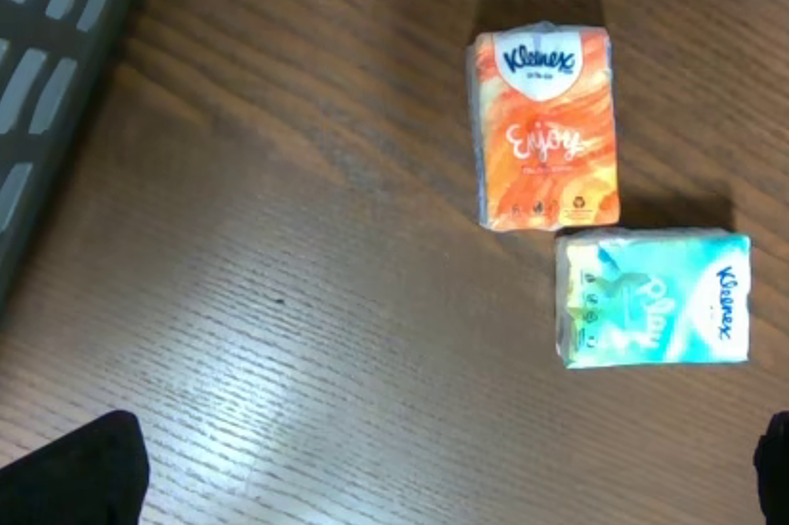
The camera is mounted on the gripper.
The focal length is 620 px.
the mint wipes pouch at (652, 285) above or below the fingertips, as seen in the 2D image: above
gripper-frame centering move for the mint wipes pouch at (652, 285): 8 cm right; 5 cm down
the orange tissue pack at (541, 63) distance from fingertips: 17 cm
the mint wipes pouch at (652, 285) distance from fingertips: 16 cm
